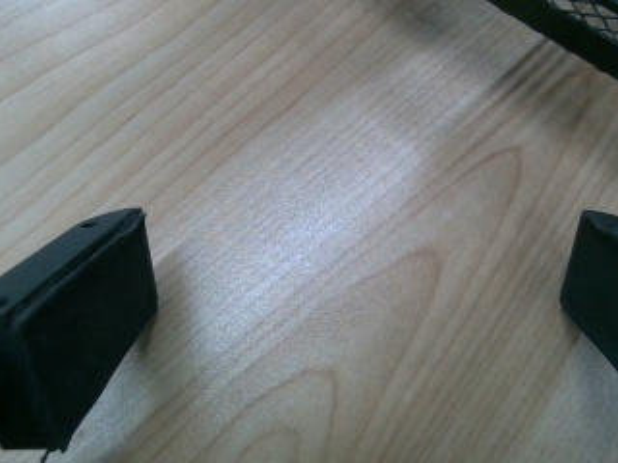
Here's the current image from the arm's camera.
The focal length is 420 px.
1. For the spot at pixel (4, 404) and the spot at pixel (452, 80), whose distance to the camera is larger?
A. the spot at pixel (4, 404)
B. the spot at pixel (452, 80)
B. the spot at pixel (452, 80)
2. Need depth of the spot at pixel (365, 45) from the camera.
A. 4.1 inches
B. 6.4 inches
B. 6.4 inches
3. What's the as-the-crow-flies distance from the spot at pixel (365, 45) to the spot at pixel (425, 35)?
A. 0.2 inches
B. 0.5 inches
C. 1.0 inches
C. 1.0 inches
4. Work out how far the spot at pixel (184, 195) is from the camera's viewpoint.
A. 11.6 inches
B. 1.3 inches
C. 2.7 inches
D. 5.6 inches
D. 5.6 inches
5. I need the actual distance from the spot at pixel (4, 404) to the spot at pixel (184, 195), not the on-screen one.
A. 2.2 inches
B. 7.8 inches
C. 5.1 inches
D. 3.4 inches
D. 3.4 inches
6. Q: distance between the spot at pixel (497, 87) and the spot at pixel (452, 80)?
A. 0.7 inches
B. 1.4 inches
A. 0.7 inches
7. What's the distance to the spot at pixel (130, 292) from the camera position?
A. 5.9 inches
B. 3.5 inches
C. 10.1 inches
B. 3.5 inches
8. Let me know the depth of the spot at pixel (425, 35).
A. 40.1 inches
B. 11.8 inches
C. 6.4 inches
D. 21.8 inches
C. 6.4 inches
